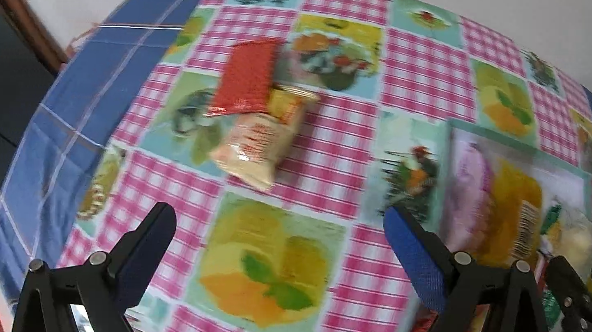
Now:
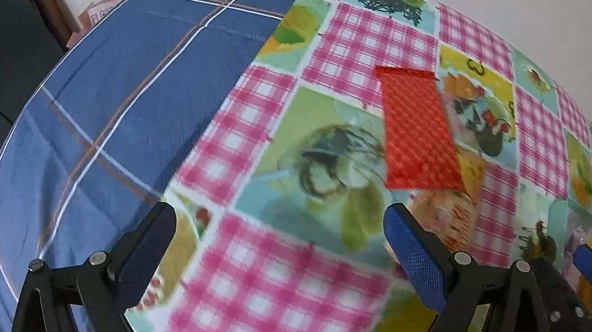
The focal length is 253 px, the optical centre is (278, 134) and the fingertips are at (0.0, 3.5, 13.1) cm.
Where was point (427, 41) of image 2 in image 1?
[287, 15]
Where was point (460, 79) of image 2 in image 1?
[313, 36]
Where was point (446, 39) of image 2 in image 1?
[307, 9]
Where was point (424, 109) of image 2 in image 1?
[252, 65]
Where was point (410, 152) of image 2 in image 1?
[228, 94]
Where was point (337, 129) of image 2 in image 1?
[199, 93]
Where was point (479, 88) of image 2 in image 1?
[335, 39]
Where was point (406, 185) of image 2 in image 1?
[219, 115]
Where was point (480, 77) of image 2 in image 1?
[339, 30]
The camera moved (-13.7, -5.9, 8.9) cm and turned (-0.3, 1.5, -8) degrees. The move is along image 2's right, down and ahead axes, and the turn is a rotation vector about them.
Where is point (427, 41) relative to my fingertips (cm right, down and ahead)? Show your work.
Same point in image 1: (287, 15)
Lens distortion: too large to triangulate
Depth by eye ≈ 23.0 cm
Right of the camera ≈ 16.4 cm
Down from the camera ≈ -10.3 cm
Offset = (right, down, depth) - fingertips = (16.4, -10.3, 23.0) - (0.0, 3.5, 13.1) = (16.4, -13.8, 9.9) cm
Between the fingers? no
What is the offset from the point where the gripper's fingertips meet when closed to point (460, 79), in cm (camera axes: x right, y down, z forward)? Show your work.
Same point in image 1: (313, 36)
Lens distortion: too large to triangulate
Depth by eye ≈ 20.9 cm
Right of the camera ≈ 19.0 cm
Down from the camera ≈ -5.7 cm
Offset = (right, down, depth) - fingertips = (19.0, -5.7, 20.9) - (0.0, 3.5, 13.1) = (19.0, -9.2, 7.8) cm
Between the fingers? no
